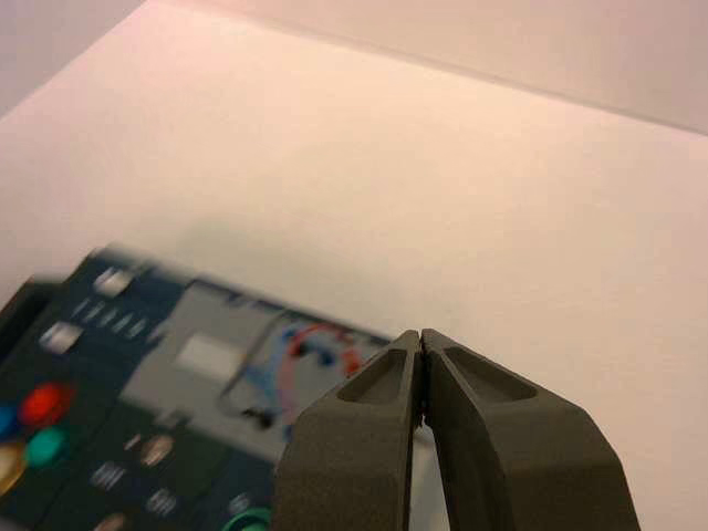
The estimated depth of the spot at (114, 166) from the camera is 62.3 cm.
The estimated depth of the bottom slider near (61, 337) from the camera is 39.5 cm.
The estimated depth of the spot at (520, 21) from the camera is 52.6 cm.
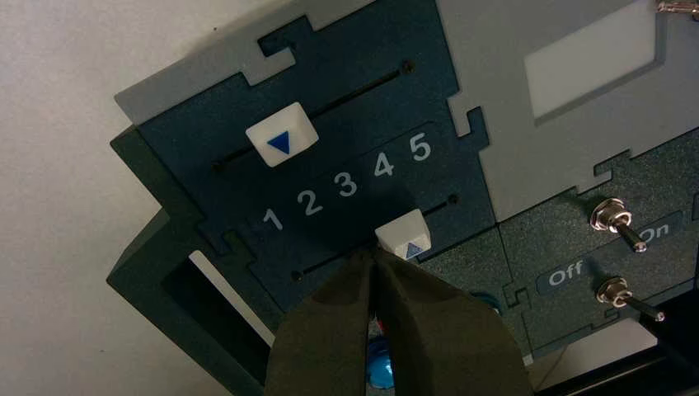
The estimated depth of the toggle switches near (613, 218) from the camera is 15.5 cm.
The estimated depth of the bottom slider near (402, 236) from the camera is 13.4 cm.
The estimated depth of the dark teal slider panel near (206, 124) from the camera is 11.1 cm.
